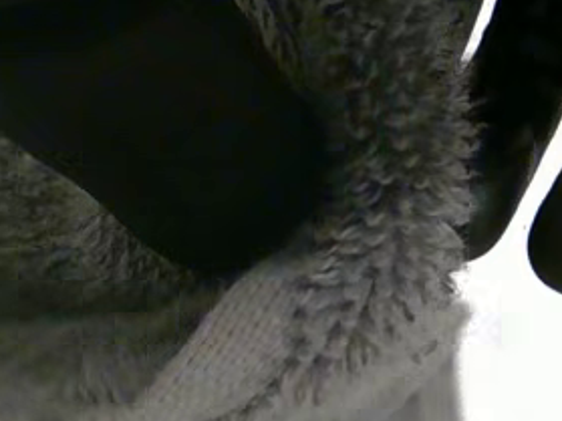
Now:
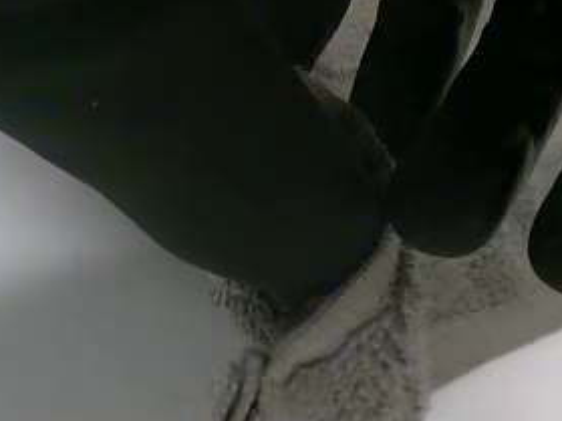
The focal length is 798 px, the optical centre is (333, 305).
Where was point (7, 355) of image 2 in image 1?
out of view
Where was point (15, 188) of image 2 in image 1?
out of view
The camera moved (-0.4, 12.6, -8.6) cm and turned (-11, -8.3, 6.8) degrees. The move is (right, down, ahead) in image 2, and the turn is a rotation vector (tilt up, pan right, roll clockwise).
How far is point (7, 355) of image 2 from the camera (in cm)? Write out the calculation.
Match in image 1: out of view, so can't triangulate
Depth ≈ 19.6 cm
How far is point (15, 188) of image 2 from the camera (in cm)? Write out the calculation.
Match in image 1: out of view, so can't triangulate
Depth ≈ 20.6 cm
